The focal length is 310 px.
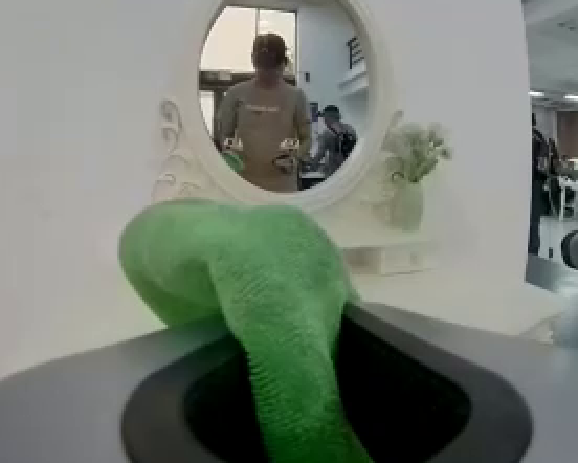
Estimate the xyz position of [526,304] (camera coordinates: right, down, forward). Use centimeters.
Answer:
(48.0, 17.6, 56.7)

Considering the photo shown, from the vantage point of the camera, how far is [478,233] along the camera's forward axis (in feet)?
3.22

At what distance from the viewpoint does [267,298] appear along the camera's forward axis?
0.293 ft

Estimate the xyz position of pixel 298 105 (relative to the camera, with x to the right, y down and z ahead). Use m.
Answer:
(0.022, -0.337, 0.804)

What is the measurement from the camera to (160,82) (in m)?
0.69

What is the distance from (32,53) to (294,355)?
0.99 metres

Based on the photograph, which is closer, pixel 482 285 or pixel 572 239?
pixel 572 239

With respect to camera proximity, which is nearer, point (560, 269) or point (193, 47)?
point (193, 47)

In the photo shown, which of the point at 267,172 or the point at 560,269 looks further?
the point at 560,269

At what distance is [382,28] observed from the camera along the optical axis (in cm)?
75.3

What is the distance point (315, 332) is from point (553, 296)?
0.75 m

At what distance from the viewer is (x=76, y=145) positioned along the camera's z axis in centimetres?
70.2

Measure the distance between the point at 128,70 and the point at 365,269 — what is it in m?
0.78

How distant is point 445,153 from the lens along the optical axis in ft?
2.62

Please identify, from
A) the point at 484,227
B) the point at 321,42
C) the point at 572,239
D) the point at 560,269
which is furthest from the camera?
the point at 560,269

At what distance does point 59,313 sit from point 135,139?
52.0 centimetres

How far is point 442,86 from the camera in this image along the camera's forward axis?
83.8 cm

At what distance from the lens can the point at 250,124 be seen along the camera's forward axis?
0.78 metres

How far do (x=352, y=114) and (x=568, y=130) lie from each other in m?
7.59

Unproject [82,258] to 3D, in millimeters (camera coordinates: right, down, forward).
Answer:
(-530, 91, 770)

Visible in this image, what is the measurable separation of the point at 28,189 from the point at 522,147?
1.62 metres

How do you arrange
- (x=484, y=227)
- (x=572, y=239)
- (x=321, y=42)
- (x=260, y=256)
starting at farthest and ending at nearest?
(x=484, y=227) → (x=321, y=42) → (x=572, y=239) → (x=260, y=256)

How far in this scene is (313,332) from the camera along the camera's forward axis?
92mm
